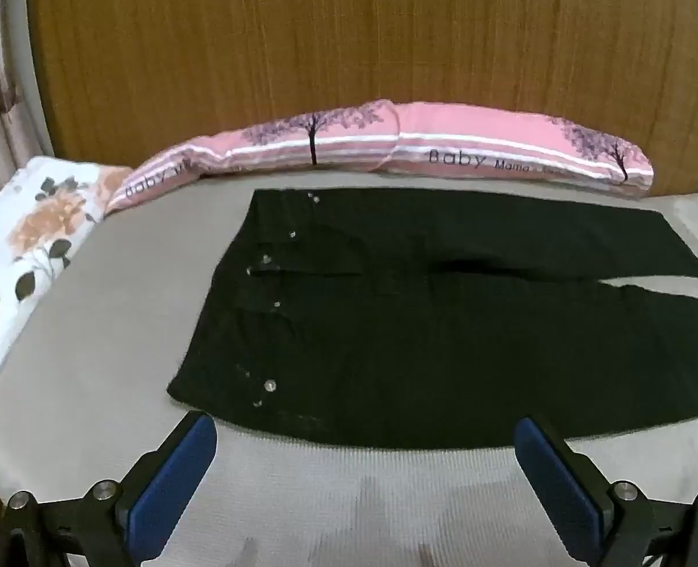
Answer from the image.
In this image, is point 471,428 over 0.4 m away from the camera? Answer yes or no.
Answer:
No
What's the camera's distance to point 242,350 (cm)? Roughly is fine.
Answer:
About 31 cm from the camera.
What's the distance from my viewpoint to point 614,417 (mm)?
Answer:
It's 242 mm away.
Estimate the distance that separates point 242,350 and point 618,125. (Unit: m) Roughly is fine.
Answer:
0.89 m or so.
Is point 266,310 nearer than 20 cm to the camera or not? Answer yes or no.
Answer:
No
